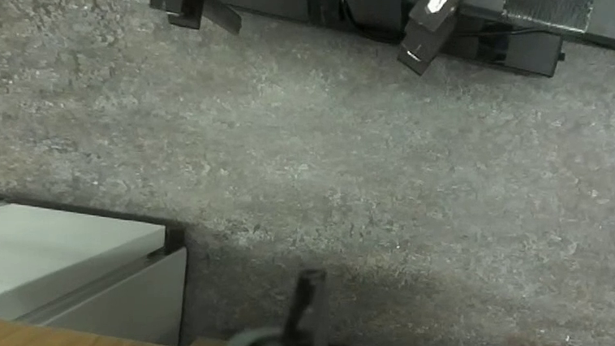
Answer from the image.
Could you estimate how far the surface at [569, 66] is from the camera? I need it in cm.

104.8 centimetres.

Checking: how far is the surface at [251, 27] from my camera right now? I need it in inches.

45.4 inches.

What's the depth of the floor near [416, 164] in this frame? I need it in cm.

110.6 centimetres.

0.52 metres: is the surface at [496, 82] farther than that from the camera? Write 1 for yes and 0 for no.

1

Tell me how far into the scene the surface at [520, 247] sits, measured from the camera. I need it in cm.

107.8 centimetres.

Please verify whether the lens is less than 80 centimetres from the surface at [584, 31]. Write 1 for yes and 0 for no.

1

